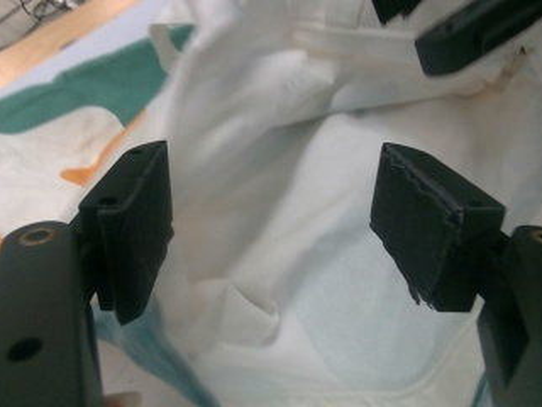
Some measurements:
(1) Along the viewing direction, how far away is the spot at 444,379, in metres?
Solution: I'd say 0.206 metres.
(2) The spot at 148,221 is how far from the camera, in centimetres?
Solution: I'd estimate 8.6 centimetres.
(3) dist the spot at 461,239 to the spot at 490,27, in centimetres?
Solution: It comes to 10.5 centimetres.
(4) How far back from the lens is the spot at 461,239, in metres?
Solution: The depth is 0.079 metres.
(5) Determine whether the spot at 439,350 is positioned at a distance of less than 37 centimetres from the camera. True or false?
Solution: True
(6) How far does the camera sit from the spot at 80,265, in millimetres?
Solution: Its depth is about 67 millimetres.
